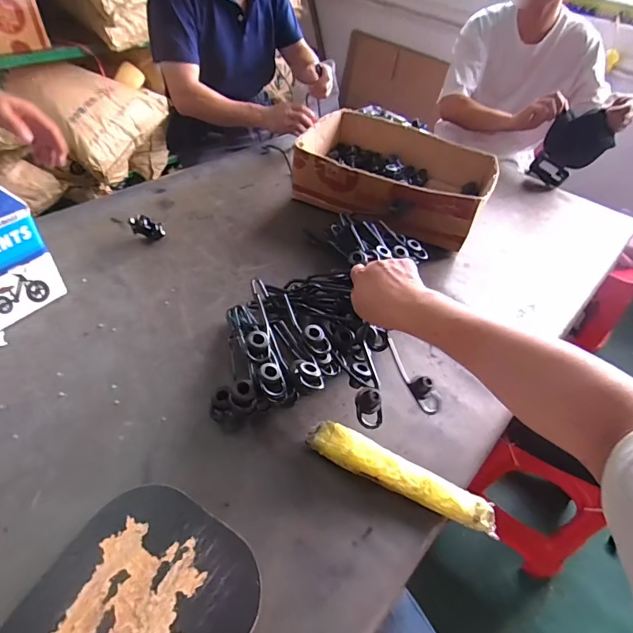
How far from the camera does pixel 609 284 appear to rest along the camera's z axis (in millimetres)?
1411

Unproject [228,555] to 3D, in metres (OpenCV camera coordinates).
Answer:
(-0.099, 0.267, 0.448)

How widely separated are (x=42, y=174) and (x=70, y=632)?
1694 millimetres

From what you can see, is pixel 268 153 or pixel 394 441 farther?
pixel 268 153

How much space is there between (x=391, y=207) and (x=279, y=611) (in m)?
0.707

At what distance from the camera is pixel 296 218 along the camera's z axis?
0.909m

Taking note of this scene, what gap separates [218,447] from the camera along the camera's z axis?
1.778 feet

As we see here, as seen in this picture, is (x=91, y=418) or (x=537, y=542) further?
(x=537, y=542)

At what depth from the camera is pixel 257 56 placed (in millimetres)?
1207

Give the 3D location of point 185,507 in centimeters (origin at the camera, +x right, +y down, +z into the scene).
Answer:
(-15.6, 22.8, 47.9)

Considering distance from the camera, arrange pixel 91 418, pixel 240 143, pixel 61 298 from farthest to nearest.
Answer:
pixel 240 143 → pixel 61 298 → pixel 91 418

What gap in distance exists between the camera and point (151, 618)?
1.324 ft

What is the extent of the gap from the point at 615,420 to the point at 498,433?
0.885 ft

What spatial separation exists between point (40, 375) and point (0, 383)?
5.0cm

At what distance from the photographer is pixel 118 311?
26.88 inches

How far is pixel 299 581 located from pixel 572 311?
2.274 ft

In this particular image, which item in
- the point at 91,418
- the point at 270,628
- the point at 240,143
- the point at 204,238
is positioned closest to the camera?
the point at 270,628

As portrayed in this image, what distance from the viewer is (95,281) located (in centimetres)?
72.1

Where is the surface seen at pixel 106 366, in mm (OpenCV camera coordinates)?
(-317, 76, 607)

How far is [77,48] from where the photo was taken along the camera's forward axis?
1513 mm

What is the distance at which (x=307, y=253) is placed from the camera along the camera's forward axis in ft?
2.717

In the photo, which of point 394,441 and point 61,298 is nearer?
point 394,441

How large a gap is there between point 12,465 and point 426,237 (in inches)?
31.87
